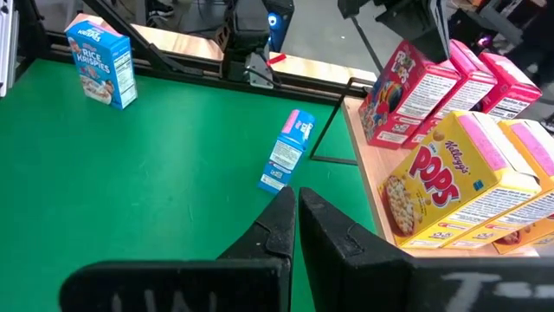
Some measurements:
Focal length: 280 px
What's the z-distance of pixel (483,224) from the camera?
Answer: approx. 9.4 inches
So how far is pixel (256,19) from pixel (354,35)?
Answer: approx. 105.1 inches
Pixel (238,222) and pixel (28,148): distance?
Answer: approx. 12.5 inches
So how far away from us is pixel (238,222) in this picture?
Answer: approx. 16.2 inches
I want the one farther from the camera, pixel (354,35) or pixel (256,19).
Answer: pixel (354,35)
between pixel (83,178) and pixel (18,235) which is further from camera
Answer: pixel (83,178)
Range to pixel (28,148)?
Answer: approx. 15.7 inches
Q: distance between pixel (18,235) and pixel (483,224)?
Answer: approx. 19.4 inches
